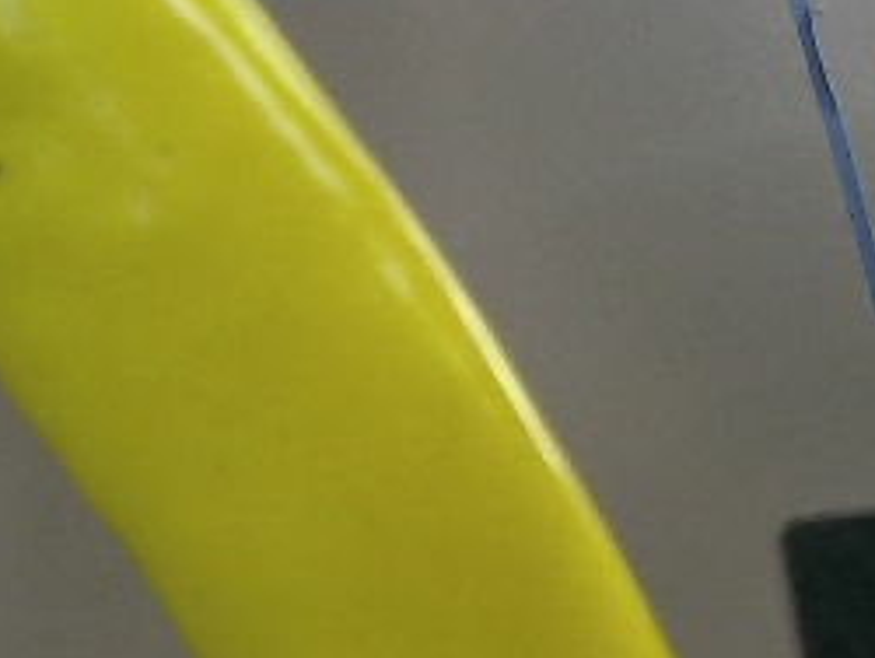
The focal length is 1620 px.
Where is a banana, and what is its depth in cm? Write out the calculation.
Location: (103, 155)
Opposite edges: (117, 535), (479, 323)
Size in the image = sqrt((479 - 117)**2 + (535 - 323)**2) = 420 px
True size ~ 3.3 cm
Depth = focal length * true size / size in the image = 1620 * 3.3 / 420 = 12.7 cm
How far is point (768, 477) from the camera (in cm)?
54.0
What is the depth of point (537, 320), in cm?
48.2
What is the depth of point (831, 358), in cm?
57.2
